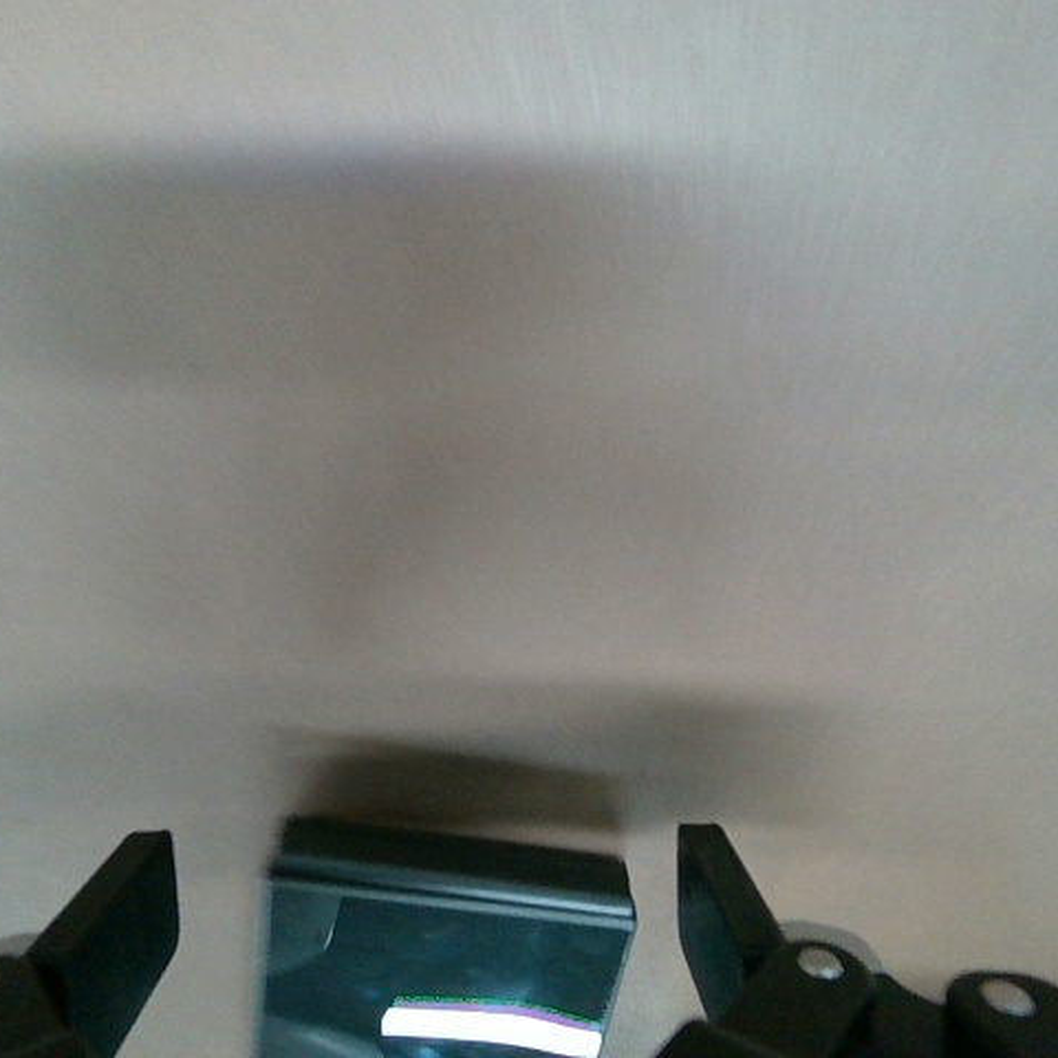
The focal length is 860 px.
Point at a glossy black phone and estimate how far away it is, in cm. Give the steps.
Pixel: (446, 948)
Endpoints: (267, 936), (626, 953)
Size in pixels = sqrt((626 - 267)^2 + (953 - 936)^2) = 359 px
True size ≈ 6.5 cm
Distance = focal length * true size / size in pixels = 860 * 6.5 / 359 = 15.6 cm
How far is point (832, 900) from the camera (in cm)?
17.0
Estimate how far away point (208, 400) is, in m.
0.14
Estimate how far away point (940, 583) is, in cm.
14.5
